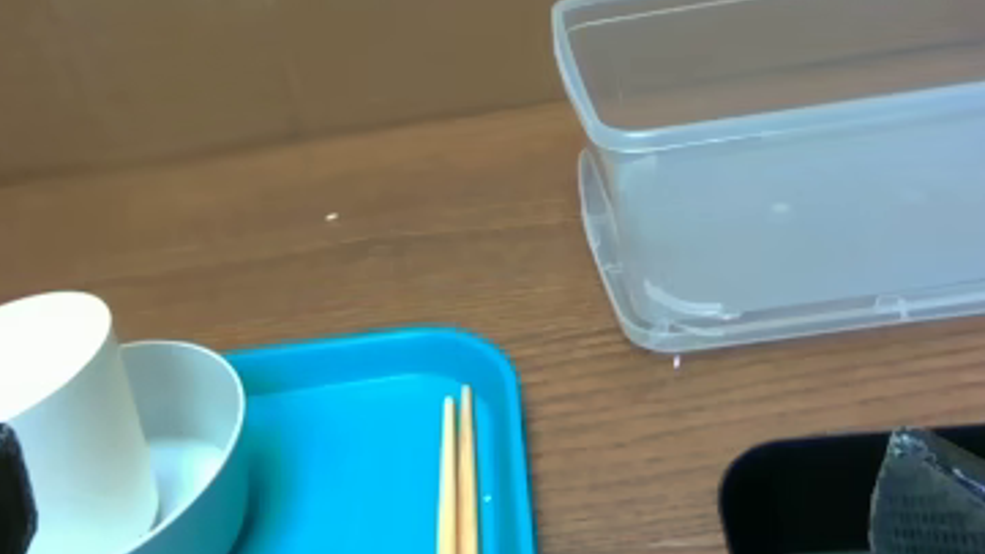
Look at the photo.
| tool tip to the cup | 244 mm |
